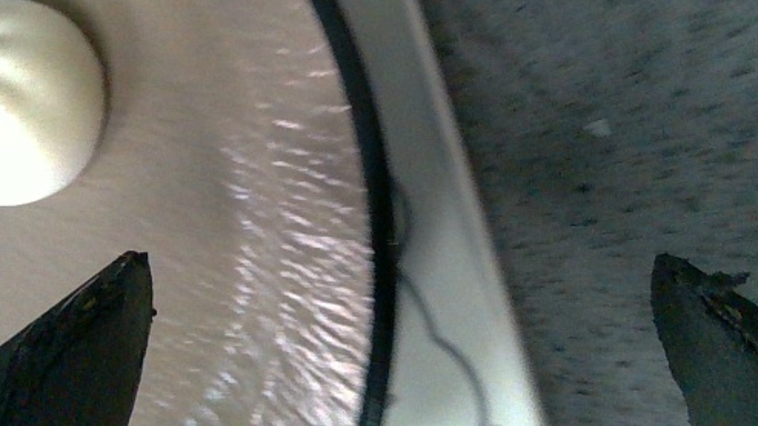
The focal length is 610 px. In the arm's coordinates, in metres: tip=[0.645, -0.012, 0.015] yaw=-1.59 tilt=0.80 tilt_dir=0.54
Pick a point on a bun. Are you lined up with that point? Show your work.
Bun: pixel (8, 120)
Where the gripper would land, going straight down: (483, 255)
Error right in the picture ≈ -0.116 m
Error up in the picture ≈ 0.034 m
Picture right, in the arm's axes = (cos(yaw), sin(yaw)) = (cos(-1.59), sin(-1.59)) = (-0.019, -1.000)
Picture up, in the arm's axes = (-sin(yaw), cos(yaw)) = (1.000, -0.019)
Move = error right * picture right + error up * picture up = -0.116 * (-0.019, -1.000) + 0.034 * (1.000, -0.019) = (0.036, 0.115) m
New position = tip + move = (0.645, -0.012) + (0.036, 0.115) = (0.681, 0.103) m
Length of the move = sqrt(0.036^2 + 0.115^2) = 0.121 m
Lined up (within 0.02 m)? 0.121 >= 0.02, so no
